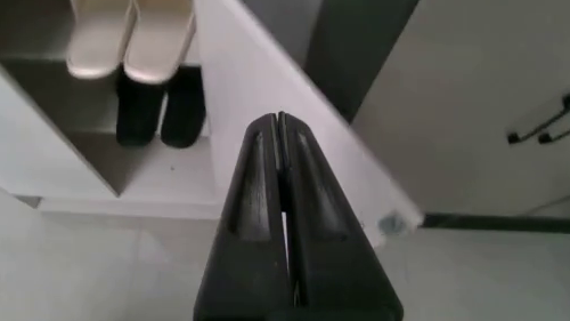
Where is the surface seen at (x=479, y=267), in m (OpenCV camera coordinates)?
(0.596, 0.330, 1.219)

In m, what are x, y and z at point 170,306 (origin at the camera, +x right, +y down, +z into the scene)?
(-0.332, 0.420, 1.058)

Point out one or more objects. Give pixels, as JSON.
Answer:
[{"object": "door", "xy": [253, 67]}]

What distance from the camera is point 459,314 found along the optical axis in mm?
1165

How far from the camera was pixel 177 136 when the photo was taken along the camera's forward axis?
739 mm

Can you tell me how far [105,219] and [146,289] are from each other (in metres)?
0.246

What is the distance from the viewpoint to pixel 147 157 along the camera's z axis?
3.302ft

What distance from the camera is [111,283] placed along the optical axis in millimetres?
1054

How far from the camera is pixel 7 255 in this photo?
40.40 inches

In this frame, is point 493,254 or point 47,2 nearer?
point 47,2

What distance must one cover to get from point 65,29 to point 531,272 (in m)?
1.415

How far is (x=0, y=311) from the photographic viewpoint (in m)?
0.981

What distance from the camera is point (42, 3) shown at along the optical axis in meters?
0.548

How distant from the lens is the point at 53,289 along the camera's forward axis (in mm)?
1021

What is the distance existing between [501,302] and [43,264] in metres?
1.367

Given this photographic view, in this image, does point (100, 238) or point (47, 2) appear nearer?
point (47, 2)

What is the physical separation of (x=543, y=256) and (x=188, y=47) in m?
1.284
